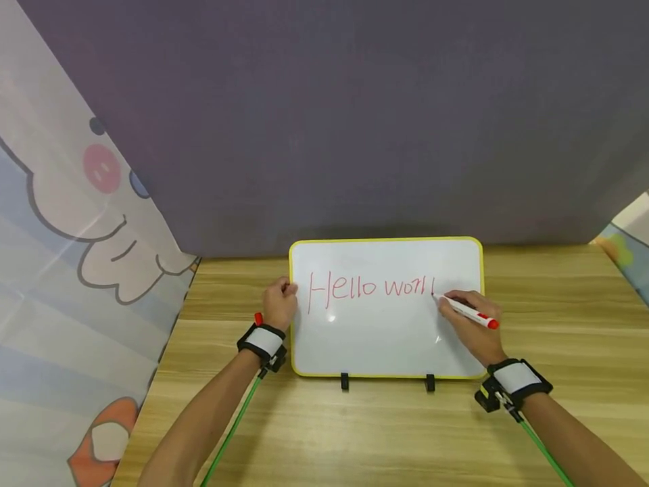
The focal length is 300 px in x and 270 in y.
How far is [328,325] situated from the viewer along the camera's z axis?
0.569 m

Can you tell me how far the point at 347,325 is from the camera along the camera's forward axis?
1.863ft

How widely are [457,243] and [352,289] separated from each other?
0.211 m

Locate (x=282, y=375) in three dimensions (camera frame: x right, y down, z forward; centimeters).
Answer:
(-8.2, 28.1, 58.2)

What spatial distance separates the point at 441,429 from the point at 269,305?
37.4 cm

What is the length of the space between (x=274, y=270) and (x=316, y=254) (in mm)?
243

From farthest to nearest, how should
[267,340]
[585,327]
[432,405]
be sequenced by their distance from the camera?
[585,327] > [432,405] > [267,340]

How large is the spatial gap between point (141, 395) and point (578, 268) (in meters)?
0.985

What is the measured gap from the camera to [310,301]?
1.886ft

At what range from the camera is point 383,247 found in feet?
1.872

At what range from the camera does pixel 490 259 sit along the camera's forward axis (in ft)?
2.357

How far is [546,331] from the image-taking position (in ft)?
2.001

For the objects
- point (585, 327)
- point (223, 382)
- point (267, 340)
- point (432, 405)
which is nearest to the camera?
point (223, 382)

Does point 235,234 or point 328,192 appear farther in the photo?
point 235,234

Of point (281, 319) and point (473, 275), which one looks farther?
point (473, 275)

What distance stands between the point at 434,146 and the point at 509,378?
457mm

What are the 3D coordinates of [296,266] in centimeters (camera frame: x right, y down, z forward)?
(-5.3, 4.8, 57.7)

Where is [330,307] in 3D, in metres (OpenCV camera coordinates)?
(0.011, 0.134, 0.573)

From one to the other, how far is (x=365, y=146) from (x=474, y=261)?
1.016 feet

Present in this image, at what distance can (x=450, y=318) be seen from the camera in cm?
49.6

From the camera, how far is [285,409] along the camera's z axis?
55.1 cm

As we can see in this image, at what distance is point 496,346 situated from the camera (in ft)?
1.514

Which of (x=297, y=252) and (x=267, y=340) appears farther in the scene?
(x=297, y=252)
